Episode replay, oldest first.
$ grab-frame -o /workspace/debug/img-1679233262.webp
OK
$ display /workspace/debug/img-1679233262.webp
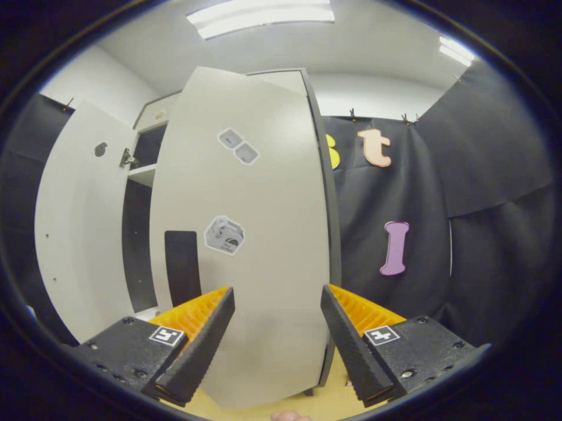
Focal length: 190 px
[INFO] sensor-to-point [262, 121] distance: 0.31 m
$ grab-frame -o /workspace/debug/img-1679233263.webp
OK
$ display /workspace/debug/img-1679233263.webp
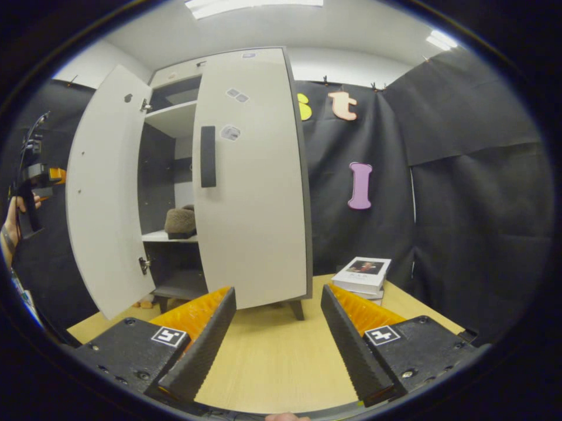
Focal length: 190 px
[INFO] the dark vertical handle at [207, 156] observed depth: 0.35 m
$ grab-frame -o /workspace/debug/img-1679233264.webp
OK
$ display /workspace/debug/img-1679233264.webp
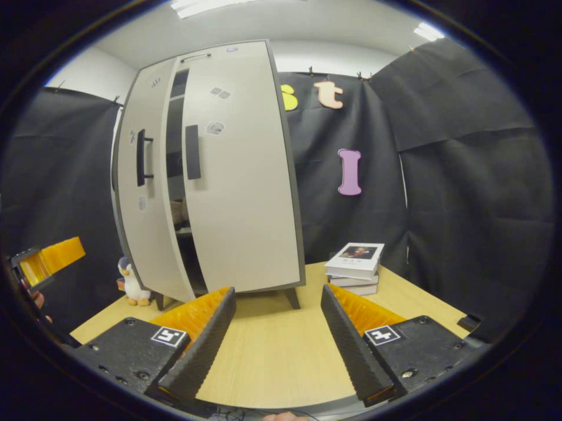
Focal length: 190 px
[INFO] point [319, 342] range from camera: 0.33 m
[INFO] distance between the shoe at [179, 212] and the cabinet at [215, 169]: 0.16 m
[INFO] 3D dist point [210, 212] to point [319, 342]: 0.44 m
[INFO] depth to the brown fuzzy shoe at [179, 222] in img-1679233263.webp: 0.41 m
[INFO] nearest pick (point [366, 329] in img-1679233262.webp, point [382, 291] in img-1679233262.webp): Point [366, 329] in img-1679233262.webp
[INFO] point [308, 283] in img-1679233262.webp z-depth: 0.28 m
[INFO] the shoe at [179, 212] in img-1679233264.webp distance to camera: 0.43 m
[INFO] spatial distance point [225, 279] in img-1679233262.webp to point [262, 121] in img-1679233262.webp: 0.31 m
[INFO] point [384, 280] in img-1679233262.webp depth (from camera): 0.73 m
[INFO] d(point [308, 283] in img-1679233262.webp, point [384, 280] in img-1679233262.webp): 0.68 m
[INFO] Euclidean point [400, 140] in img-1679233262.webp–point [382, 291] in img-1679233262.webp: 0.94 m
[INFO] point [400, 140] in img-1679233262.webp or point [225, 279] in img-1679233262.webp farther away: Point [400, 140] in img-1679233262.webp
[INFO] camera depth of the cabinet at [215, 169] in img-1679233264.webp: 0.39 m
